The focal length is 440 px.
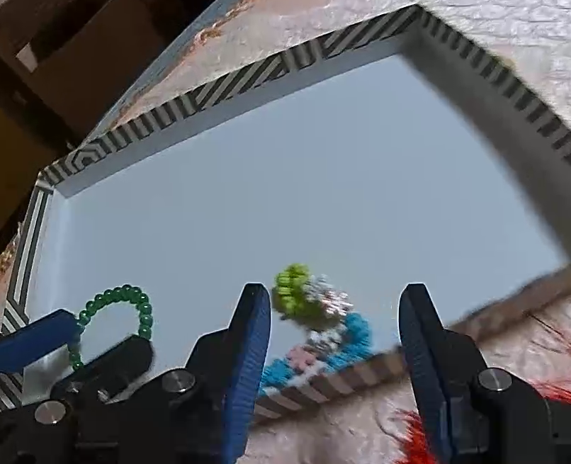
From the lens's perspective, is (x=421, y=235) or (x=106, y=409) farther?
(x=421, y=235)

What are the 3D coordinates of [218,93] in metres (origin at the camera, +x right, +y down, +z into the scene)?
(-0.050, -0.100, 0.305)

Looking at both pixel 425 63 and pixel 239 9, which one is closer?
pixel 425 63

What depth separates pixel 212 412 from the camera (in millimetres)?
78

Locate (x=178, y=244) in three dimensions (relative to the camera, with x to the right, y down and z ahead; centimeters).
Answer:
(-6.6, 0.9, 26.4)

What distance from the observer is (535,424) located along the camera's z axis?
62mm

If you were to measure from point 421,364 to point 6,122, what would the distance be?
0.768m

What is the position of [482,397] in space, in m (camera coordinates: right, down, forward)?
(0.036, 0.032, 0.072)

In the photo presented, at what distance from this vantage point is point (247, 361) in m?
0.095

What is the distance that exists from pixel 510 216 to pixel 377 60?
0.171 meters

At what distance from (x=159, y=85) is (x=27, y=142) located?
16.32 inches

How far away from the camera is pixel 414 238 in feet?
0.691

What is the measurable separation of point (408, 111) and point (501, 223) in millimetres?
104

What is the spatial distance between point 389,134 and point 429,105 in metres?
0.036

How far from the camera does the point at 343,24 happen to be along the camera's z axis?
36.5 centimetres

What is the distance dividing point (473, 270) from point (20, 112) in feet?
2.437

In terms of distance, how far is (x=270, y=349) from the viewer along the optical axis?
0.203 metres

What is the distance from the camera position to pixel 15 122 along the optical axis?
637mm

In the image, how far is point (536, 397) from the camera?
69 mm

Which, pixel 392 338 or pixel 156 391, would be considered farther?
pixel 392 338

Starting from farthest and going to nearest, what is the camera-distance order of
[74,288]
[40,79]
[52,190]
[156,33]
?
1. [156,33]
2. [40,79]
3. [52,190]
4. [74,288]

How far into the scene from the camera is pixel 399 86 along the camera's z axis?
28.3cm

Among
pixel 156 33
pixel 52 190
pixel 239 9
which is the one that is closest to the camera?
pixel 52 190
